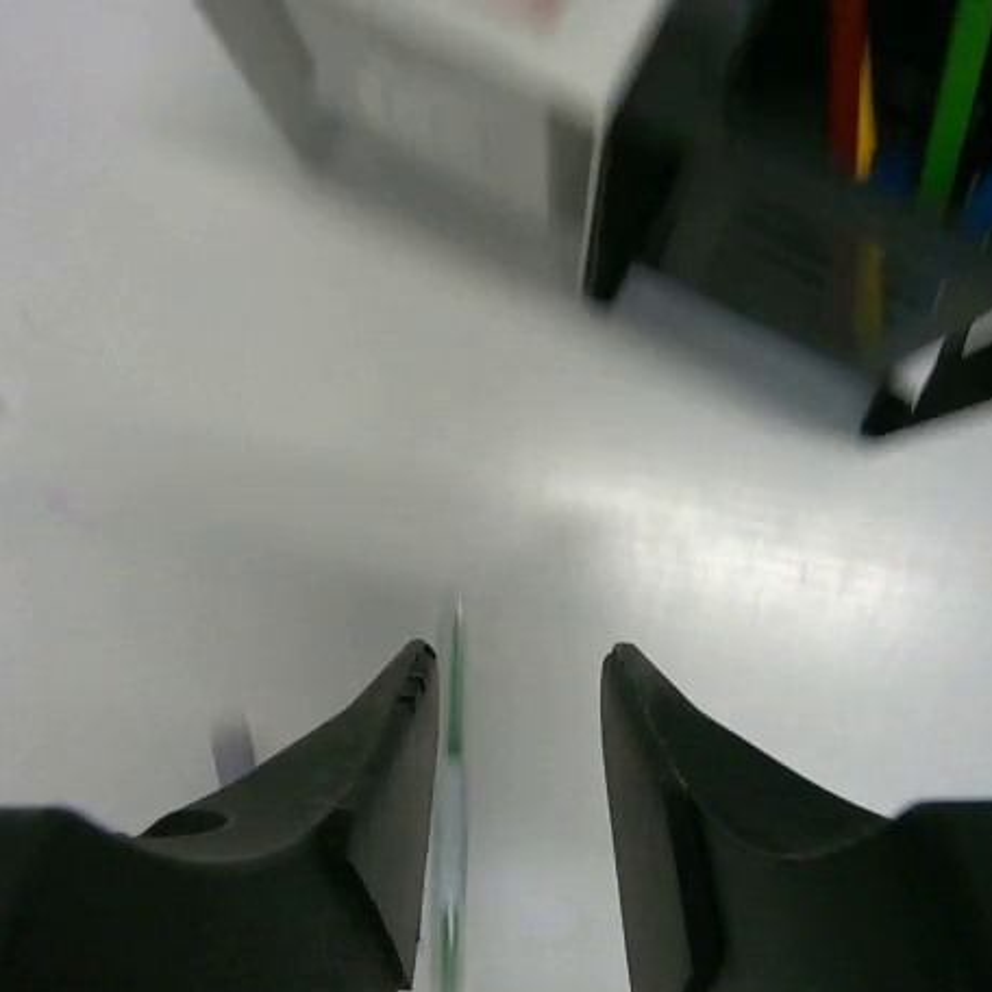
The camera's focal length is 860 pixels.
On which side of the gripper does the white organiser box at (x=464, y=109) appear in the picture, right or left?
Answer: left
Does a forward translation of 7.9 cm leave the gripper's fingertips short of the point level with the white organiser box at (x=464, y=109)? (Y/N)
Answer: Y
